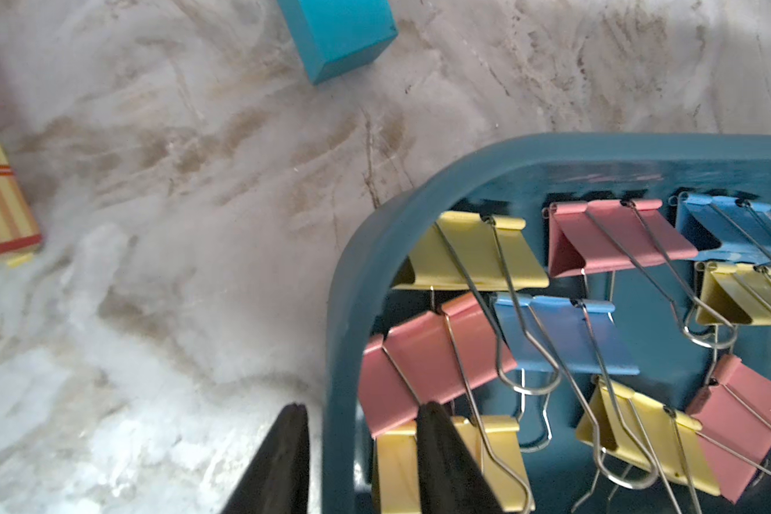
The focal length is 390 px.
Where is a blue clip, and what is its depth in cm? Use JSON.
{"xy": [706, 228], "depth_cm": 15.9}
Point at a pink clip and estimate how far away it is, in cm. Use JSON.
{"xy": [582, 248], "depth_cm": 14.1}
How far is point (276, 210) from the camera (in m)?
0.131
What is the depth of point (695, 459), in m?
0.157
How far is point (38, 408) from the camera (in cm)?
11.5
